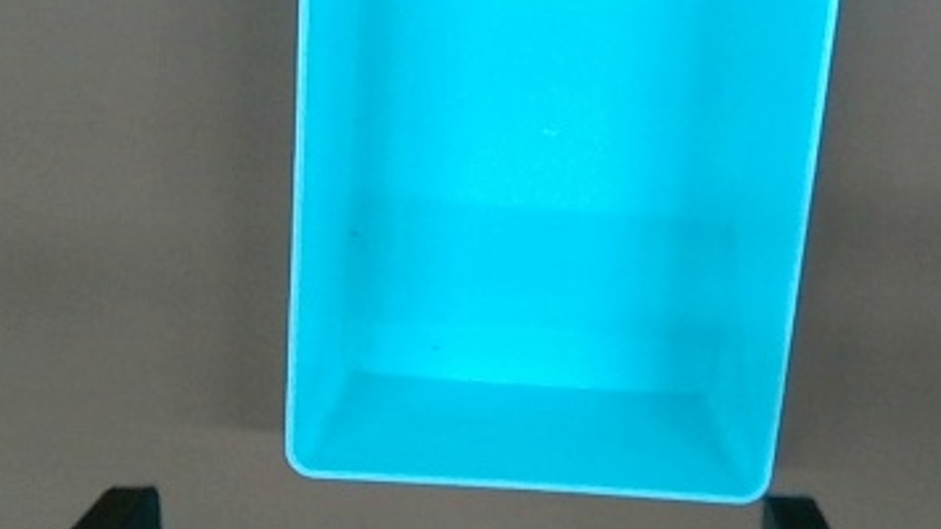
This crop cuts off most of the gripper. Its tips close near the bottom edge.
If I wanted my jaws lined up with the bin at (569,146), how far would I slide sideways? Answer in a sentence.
To be in line with the bin at (569,146), the fingertips should slide 1.3 inches to the right.
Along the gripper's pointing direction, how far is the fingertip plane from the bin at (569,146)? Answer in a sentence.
Measured along the approach axis, the fingertips are short of the bin at (569,146) by 16.2 inches.
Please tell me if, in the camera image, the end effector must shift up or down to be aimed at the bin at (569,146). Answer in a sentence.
To line up on the bin at (569,146), the camera view shows the gripper should go up.
